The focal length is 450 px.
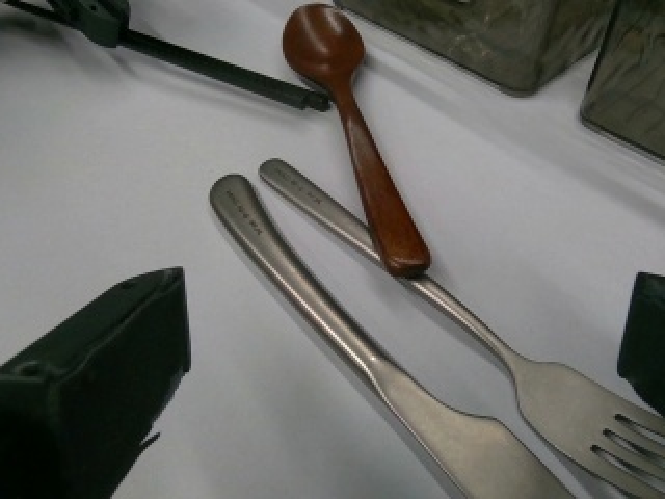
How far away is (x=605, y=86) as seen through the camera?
0.173 metres

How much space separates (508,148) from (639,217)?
56mm

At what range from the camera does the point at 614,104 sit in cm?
17.5

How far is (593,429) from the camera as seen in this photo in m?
0.117

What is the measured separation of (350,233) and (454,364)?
0.196ft

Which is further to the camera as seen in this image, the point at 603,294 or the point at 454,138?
the point at 454,138

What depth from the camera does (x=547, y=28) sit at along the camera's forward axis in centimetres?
18.2

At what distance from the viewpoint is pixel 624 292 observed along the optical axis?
0.139 meters

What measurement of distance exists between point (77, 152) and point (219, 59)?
83mm

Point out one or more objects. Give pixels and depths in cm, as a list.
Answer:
- steel knife [331,310]: 15.0 cm
- metal fork [562,391]: 12.4 cm

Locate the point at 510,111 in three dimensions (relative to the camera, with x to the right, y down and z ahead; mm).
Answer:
(80, -62, 198)

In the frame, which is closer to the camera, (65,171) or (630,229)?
(630,229)

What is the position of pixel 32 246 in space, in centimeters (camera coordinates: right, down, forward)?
(-12.2, -0.1, 19.0)

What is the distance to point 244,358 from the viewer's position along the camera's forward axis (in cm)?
14.6

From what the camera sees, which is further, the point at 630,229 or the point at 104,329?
the point at 630,229

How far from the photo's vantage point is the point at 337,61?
8.43 inches

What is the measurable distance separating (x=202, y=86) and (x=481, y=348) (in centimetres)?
19.5

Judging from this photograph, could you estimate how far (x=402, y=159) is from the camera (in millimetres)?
189
